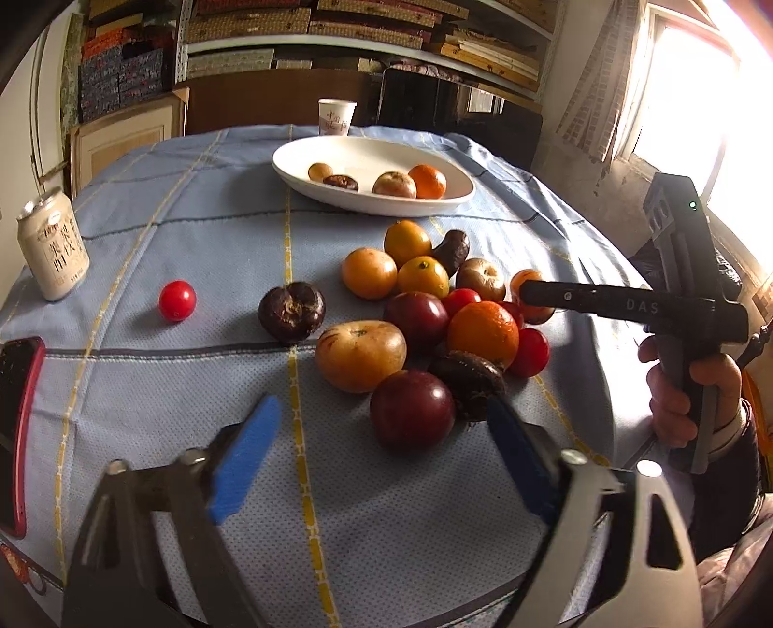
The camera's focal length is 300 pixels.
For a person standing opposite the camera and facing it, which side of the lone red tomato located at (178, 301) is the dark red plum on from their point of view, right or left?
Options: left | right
left

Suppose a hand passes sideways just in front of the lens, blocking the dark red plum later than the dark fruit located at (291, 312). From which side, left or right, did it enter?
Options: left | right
left

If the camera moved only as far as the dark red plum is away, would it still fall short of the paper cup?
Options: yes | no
yes

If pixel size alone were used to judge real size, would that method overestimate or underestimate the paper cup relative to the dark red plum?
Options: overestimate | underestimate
underestimate

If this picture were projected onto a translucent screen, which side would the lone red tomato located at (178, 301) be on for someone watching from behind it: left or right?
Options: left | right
right

